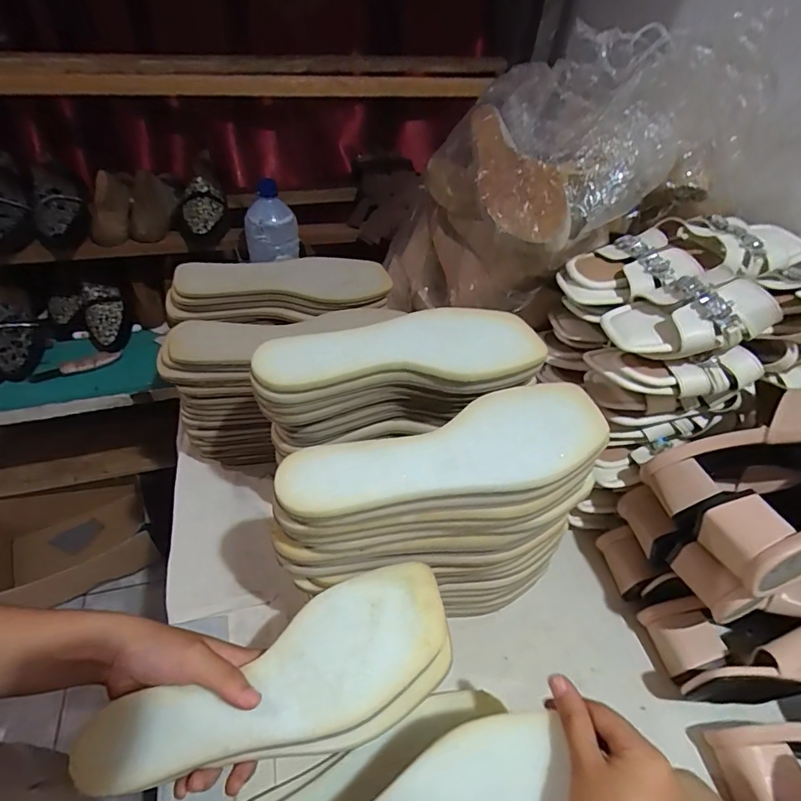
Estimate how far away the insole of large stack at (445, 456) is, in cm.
32.5
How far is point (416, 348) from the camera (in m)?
0.385
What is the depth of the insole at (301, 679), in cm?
31.0
